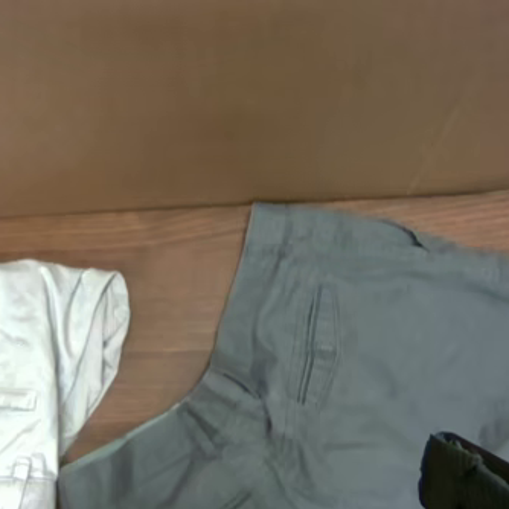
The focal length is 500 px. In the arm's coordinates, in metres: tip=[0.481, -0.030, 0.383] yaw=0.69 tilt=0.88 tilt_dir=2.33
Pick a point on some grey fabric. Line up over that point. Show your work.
Grey fabric: at (403, 336)
Spot straight below the gripper: (218, 486)
Gap right in the image: about 0.183 m
Gap up in the image: about 0.138 m
Image right, in the arm's axes = (cos(yaw), sin(yaw)) = (cos(0.69), sin(0.69)) = (0.771, 0.637)
Image up, in the arm's axes = (-sin(yaw), cos(yaw)) = (-0.637, 0.771)
Move = gap right * image right + gap up * image up = 0.183 * (0.771, 0.637) + 0.138 * (-0.637, 0.771) = (0.053, 0.223) m
Target = tip + move = (0.481, -0.030) + (0.053, 0.223) = (0.534, 0.193) m
Length of the move = sqrt(0.053^2 + 0.223^2) = 0.229 m
Lined up before the move (within 0.02 m)? 0.229 >= 0.02, so no
